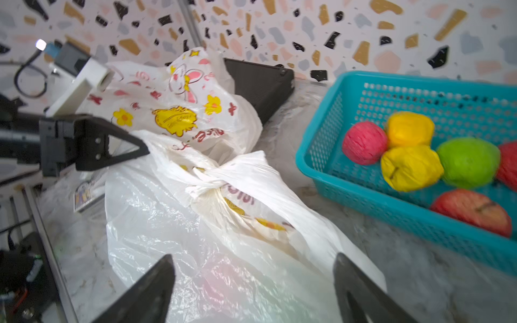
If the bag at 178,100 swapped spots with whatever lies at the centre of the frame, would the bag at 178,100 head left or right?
Right
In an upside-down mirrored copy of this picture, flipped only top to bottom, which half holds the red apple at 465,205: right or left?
Right
